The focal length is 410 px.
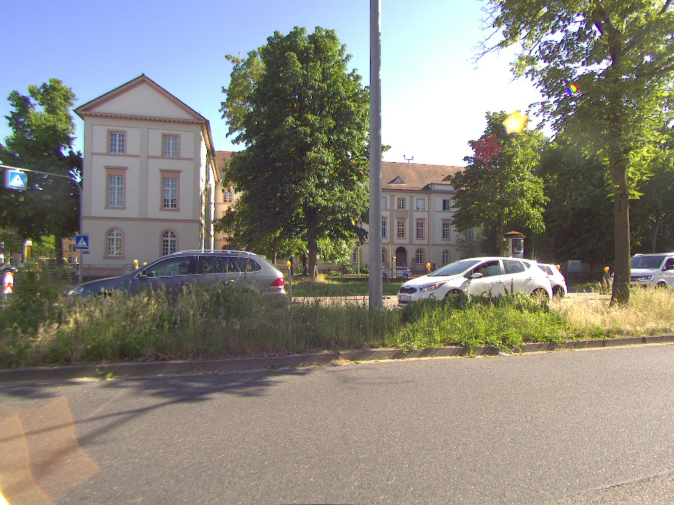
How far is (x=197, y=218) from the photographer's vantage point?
33.5m

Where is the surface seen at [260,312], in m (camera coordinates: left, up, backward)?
(1.14, -0.86, -6.12)

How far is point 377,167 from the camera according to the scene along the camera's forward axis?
24.2 feet

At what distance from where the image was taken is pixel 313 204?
24.3m

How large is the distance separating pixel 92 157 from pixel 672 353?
1421 inches

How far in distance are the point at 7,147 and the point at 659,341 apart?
140 ft

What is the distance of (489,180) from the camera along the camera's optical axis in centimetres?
2864

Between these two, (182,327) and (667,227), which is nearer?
(182,327)

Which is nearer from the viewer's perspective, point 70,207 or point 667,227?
point 70,207

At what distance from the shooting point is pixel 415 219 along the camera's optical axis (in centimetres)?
6470

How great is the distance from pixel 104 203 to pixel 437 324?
106ft

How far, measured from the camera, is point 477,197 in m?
29.3

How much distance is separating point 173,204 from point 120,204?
6.20 metres

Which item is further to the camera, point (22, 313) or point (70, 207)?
point (70, 207)

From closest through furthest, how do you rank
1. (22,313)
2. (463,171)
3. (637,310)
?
1. (22,313)
2. (637,310)
3. (463,171)

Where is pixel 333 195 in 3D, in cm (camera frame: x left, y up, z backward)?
(22, 314, -2398)

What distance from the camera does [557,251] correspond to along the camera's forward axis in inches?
1700

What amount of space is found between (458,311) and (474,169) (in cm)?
2348

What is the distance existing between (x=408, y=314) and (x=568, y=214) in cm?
3844

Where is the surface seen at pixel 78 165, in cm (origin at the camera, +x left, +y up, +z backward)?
(2271, 739, -3586)

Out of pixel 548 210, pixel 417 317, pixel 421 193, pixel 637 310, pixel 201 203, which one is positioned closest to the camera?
pixel 417 317

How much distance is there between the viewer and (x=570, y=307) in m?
8.14

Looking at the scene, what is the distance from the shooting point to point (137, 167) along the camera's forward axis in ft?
107
